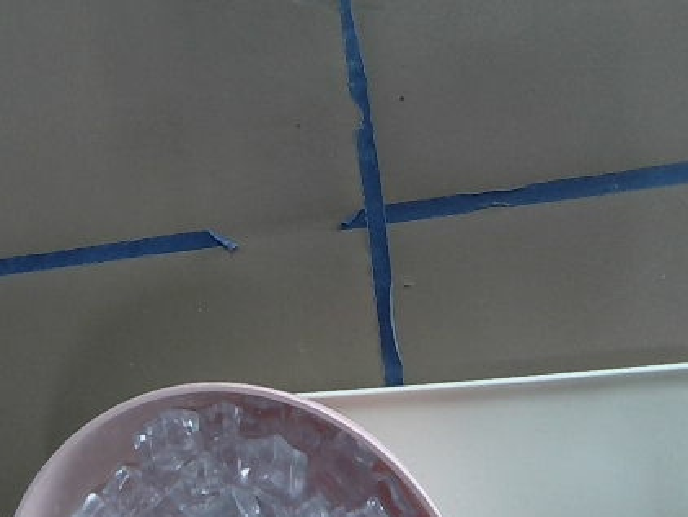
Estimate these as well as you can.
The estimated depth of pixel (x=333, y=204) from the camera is 39.7 cm.
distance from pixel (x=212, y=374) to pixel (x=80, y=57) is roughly 19.5 cm
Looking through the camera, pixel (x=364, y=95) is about 39.5 cm away.
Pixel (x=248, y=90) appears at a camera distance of 40.3 cm.
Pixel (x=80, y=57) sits 41.7 cm from the camera.
